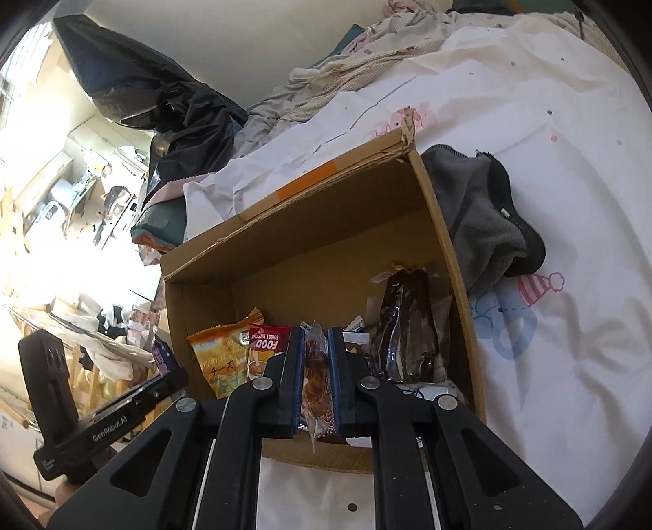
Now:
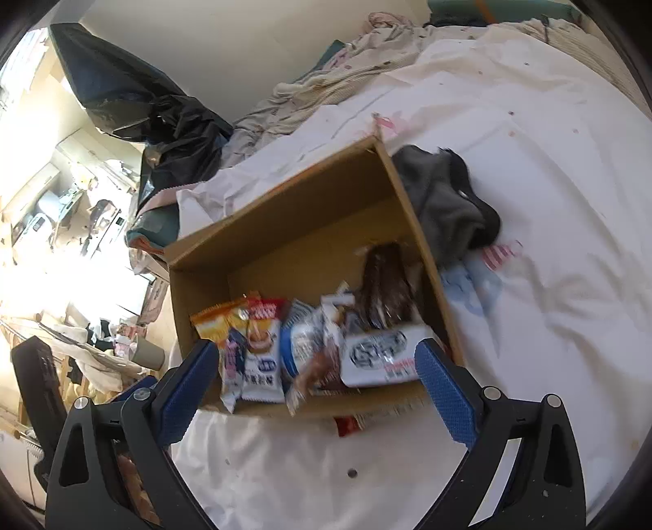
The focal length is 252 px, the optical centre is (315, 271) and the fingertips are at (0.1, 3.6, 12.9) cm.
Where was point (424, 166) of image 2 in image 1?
[460, 173]
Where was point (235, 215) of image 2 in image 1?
[241, 220]
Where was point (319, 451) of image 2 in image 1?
[321, 481]
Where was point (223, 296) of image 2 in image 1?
[225, 309]
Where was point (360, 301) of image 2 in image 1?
[375, 343]
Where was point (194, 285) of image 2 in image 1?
[192, 299]
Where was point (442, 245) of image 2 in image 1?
[475, 273]
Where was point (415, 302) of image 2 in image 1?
[441, 353]
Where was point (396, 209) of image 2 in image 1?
[428, 228]
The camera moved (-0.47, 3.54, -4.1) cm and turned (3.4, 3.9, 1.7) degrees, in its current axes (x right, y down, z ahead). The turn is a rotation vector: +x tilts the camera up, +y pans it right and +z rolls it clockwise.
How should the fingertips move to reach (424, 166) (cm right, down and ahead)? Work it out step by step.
In image 1: (460, 173)
Lens distortion: significant, but it mostly cancels in the depth
Without the rotation = (460, 173) rotated by (-3.4, -3.9, -1.7) degrees = (433, 189)
Shift in y = 189 − 166 = 23 px
Pixels from centre = 189 − 271 = -82 px
Depth = (focal length × move down − pixels from centre × move ahead) ÷ shift = (252 × 3.54 − (-82) × (-4.1)) ÷ 23 = (892.08 − 336.2) ÷ 23 = 555.88 ÷ 23 = 24.2 cm
Right of the camera ≈ 12.0 cm
Down from the camera ≈ -11.6 cm
From the fingertips = (right, down, depth) − fingertips = (12.0, -11.6, 24.2) − (0.1, 3.6, 12.9) = (11.9, -15.2, 11.3) cm
If I closed now, would that point be between the fingertips? no
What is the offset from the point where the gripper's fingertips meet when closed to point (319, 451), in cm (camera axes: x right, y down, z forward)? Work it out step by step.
In image 1: (321, 481)
Lens distortion: too large to triangulate
Depth by eye ≈ 22.2 cm
Right of the camera ≈ 0.4 cm
Down from the camera ≈ 19.5 cm
From the fingertips = (right, down, depth) − fingertips = (0.4, 19.5, 22.2) − (0.1, 3.6, 12.9) = (0.3, 15.9, 9.3) cm
If I closed now, would that point be between the fingertips? no
